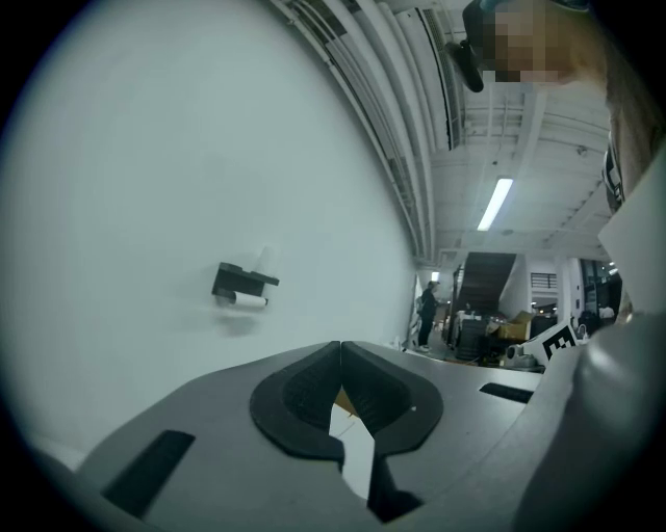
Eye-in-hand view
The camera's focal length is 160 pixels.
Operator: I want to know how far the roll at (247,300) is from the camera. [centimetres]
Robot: ~40.0 centimetres
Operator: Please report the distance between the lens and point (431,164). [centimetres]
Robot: ~158.8 centimetres
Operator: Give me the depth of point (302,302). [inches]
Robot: ~28.1 inches
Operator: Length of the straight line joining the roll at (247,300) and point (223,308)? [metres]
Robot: ~0.119 metres
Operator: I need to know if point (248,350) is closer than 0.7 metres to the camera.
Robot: yes
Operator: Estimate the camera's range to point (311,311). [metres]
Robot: ~0.769 metres
